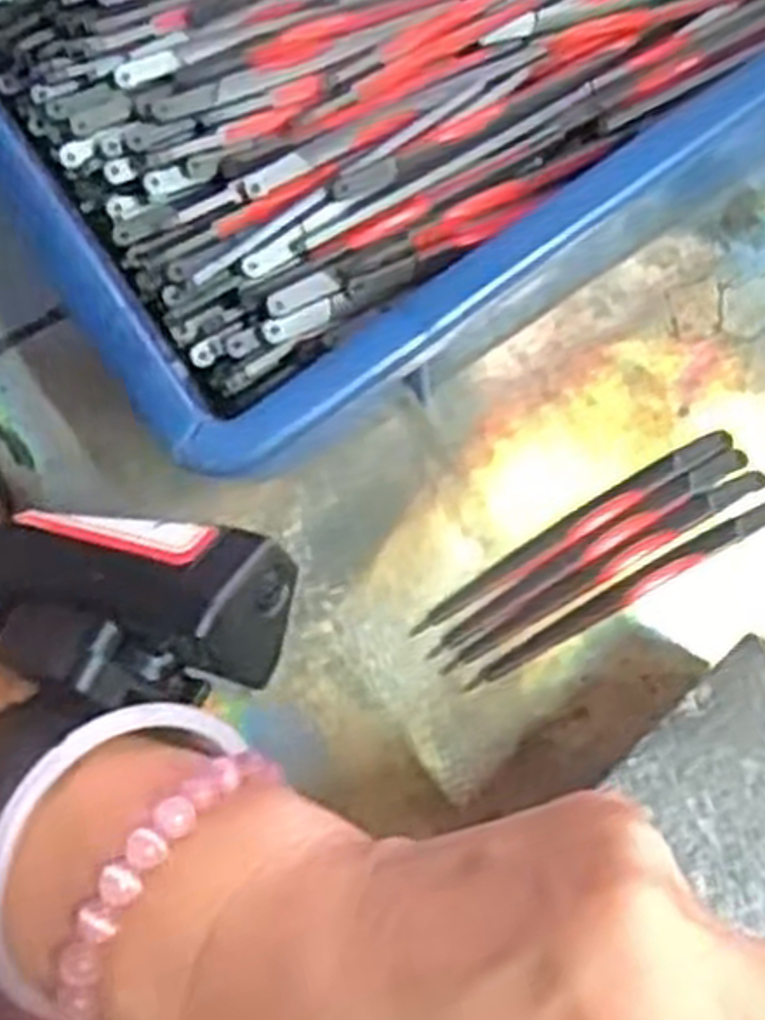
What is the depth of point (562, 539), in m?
0.36
